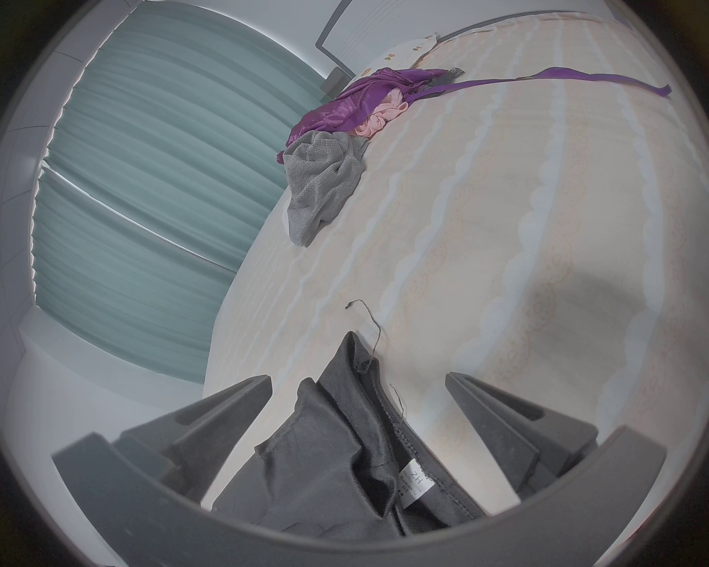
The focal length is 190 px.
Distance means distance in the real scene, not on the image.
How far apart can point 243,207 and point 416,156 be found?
1446 mm

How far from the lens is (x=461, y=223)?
0.126m

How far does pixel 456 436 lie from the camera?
77 mm

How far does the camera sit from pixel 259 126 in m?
1.017

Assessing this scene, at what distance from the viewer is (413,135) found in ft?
0.745

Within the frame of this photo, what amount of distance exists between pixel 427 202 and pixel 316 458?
0.236 m

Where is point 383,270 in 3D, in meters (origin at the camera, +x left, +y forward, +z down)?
(-0.026, 0.167, -0.012)

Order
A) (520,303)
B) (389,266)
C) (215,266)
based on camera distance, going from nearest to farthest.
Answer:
1. (520,303)
2. (389,266)
3. (215,266)

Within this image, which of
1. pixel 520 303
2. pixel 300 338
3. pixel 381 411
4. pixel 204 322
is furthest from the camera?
pixel 204 322

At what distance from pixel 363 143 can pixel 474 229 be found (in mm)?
326

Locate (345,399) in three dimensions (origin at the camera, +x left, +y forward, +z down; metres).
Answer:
(0.007, 0.126, 0.083)

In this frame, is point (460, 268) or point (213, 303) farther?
point (213, 303)

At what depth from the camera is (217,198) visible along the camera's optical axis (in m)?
1.130

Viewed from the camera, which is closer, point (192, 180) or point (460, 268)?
point (460, 268)

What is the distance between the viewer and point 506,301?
0.289 ft

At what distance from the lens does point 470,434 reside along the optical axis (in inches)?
2.88

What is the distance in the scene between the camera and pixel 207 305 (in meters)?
1.464

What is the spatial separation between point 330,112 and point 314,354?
1.476ft

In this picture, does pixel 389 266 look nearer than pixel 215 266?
Yes

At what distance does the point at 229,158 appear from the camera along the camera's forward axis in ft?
3.405

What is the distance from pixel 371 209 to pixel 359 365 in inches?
6.90

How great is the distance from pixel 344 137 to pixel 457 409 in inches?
16.03

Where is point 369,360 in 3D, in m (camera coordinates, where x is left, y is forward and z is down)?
(-0.011, 0.128, 0.053)
